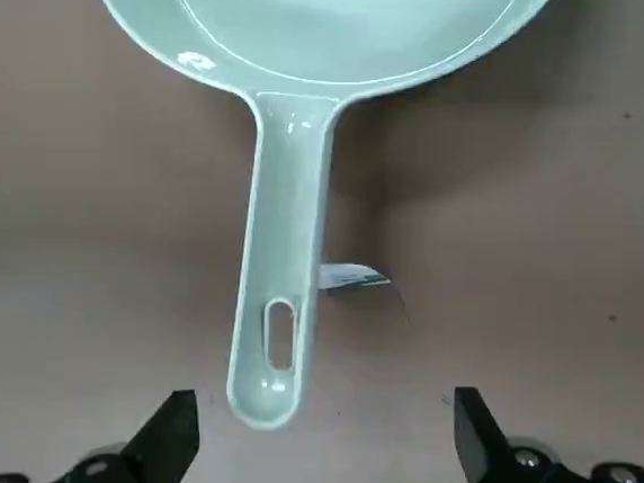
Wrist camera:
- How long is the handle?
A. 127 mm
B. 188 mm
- A
